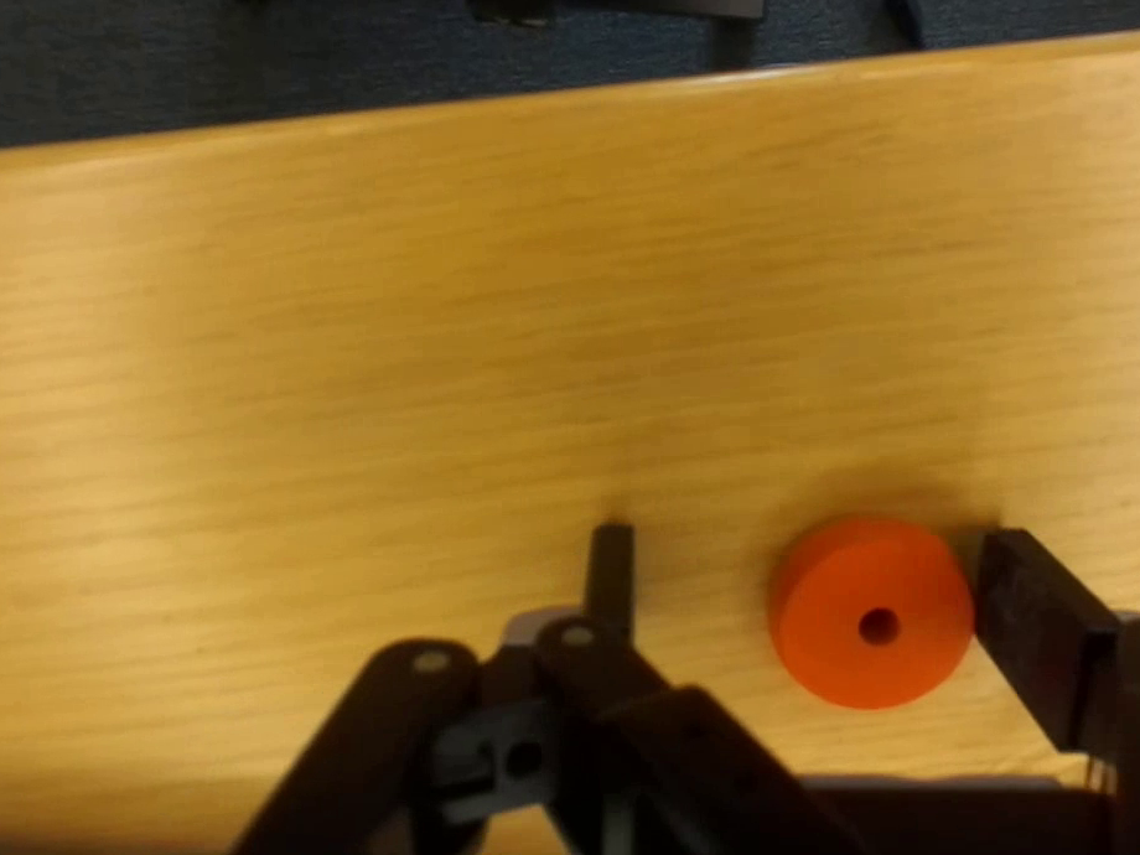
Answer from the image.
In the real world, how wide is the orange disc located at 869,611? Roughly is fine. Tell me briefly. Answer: 4 centimeters
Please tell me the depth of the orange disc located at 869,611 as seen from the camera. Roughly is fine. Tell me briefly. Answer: The orange disc located at 869,611 sits about 17 centimeters away.
